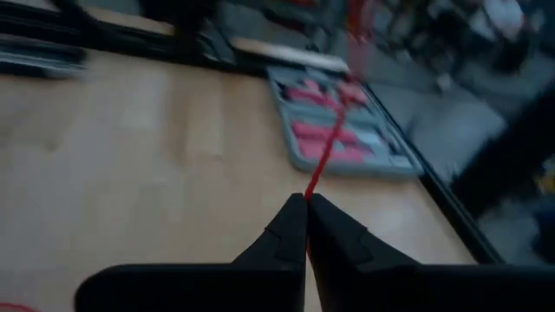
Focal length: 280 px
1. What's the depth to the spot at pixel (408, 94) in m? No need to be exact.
~2.9 m
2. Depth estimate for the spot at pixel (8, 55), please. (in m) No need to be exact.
~0.4 m
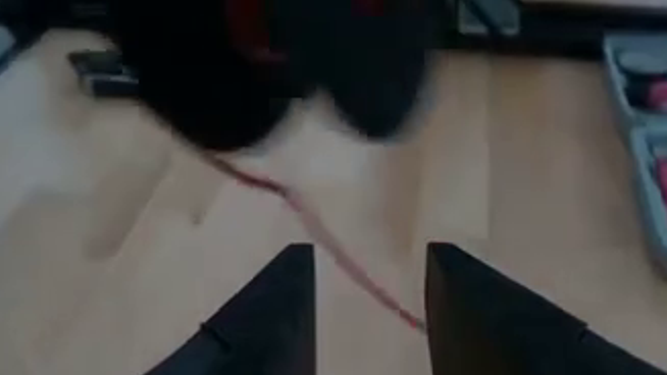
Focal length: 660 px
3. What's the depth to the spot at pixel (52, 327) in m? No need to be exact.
~0.3 m
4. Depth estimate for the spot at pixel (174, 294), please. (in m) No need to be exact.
~0.4 m
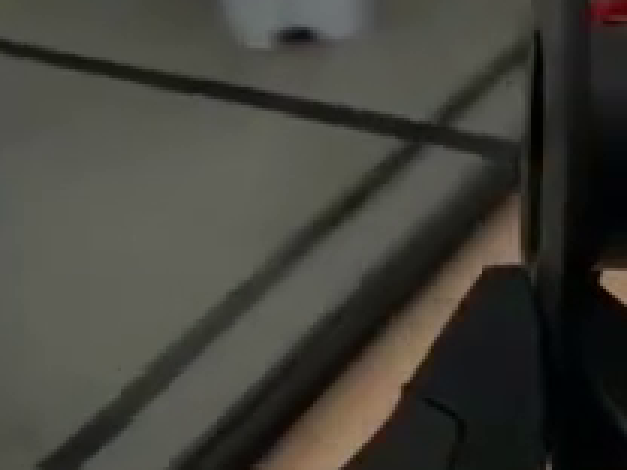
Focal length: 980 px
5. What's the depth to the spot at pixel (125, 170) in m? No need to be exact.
~2.4 m
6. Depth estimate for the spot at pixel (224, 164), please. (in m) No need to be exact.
~2.3 m
